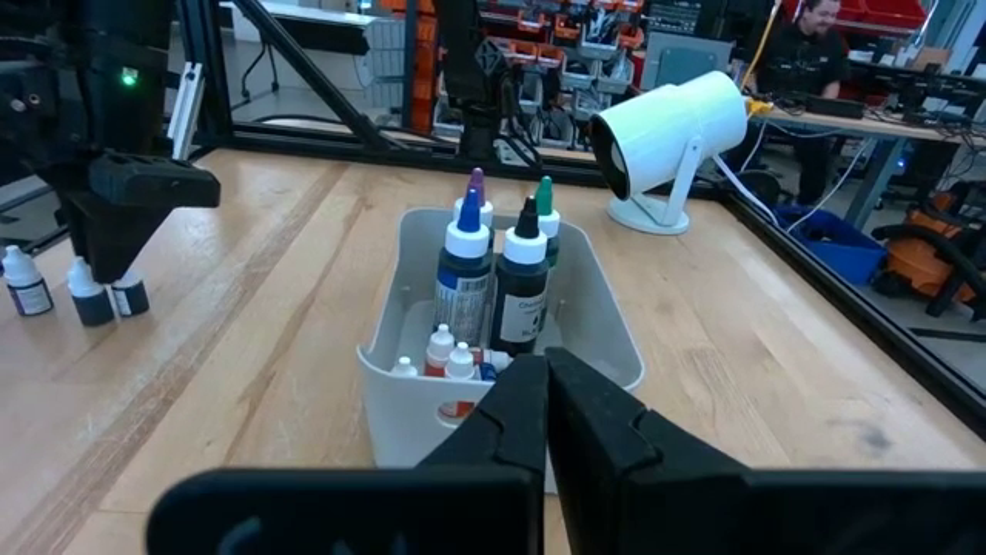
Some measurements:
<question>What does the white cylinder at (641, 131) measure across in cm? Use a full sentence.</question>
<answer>The physical width of the white cylinder at (641, 131) comes out to 8.2 cm.</answer>
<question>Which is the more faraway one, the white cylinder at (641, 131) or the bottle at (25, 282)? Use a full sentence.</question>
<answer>In terms of distance to the camera, between the white cylinder at (641, 131) and the bottle at (25, 282) the larger belongs to the white cylinder.</answer>
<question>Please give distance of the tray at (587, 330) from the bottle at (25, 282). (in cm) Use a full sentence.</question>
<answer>The actual distance between the tray at (587, 330) and the bottle at (25, 282) is close to 38.0 cm.</answer>
